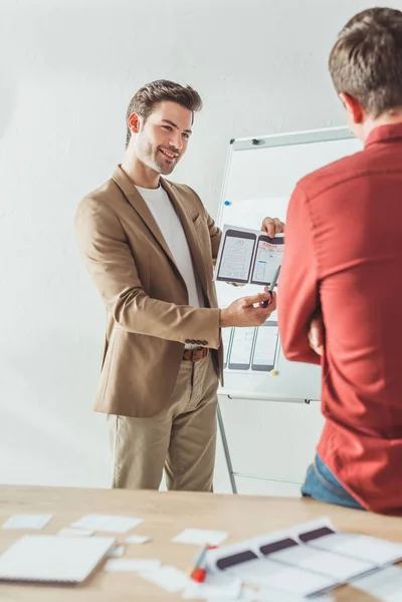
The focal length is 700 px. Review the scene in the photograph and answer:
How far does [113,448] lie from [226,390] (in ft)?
2.22

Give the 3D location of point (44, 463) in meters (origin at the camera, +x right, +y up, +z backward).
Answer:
(-0.83, -0.86, -3.69)

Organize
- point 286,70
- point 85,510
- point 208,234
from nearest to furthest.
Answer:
1. point 85,510
2. point 208,234
3. point 286,70

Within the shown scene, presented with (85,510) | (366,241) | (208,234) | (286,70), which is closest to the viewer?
(366,241)

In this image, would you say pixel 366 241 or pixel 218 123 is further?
pixel 218 123

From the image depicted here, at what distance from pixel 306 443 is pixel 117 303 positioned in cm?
152

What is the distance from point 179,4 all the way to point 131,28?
27 centimetres

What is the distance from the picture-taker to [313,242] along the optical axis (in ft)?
3.58

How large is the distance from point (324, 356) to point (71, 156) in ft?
8.81

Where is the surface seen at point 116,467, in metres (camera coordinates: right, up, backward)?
(-0.27, -0.52, -2.19)

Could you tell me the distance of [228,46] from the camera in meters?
3.30

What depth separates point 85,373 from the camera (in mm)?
3564

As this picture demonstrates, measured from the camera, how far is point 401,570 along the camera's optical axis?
39.0 inches

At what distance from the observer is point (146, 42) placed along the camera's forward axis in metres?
3.44

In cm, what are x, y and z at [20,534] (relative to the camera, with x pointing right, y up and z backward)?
(-32, -41, -122)

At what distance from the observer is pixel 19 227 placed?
363 centimetres

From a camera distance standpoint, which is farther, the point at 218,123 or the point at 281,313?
the point at 218,123

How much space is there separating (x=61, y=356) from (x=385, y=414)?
2.72 m

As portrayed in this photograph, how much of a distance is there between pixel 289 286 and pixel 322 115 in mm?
2187

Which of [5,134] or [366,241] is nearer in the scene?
[366,241]

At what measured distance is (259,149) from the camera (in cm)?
299

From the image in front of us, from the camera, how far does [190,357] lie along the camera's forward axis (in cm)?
222

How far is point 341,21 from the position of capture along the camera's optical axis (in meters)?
3.10
